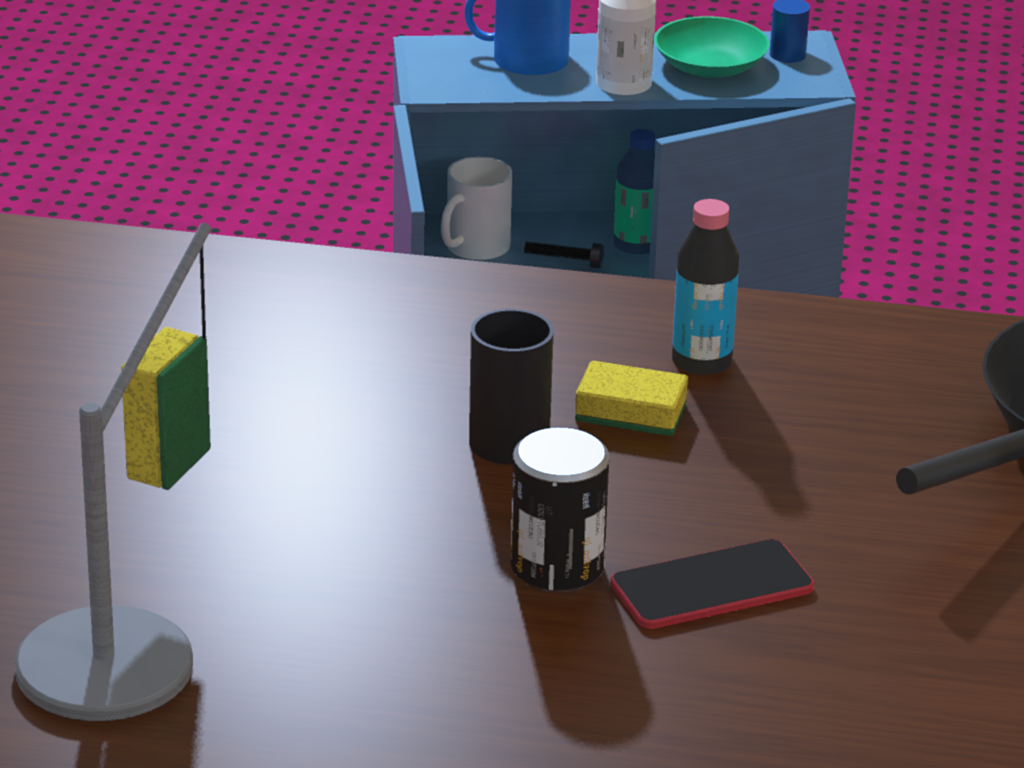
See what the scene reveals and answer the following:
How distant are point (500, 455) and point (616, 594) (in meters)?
0.205

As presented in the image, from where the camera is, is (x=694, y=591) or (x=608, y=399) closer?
(x=694, y=591)

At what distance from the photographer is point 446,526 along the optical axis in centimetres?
258.4

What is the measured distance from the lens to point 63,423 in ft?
8.866

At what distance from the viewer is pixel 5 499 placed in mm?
2603

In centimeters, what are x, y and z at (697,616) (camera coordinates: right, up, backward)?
(14.3, -17.9, -248.1)

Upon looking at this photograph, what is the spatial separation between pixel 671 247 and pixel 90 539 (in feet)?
4.773

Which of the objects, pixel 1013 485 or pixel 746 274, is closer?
pixel 1013 485

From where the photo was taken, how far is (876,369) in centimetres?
280.6

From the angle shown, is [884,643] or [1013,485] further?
[1013,485]

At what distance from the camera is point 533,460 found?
246.8 centimetres

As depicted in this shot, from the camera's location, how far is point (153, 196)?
16.423 feet

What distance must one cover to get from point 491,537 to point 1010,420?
45.6 cm

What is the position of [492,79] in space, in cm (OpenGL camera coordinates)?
(-2.3, 35.4, -373.4)

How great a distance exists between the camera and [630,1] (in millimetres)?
3651

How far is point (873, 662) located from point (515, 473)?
30.9cm

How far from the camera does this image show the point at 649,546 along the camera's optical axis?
2567 mm
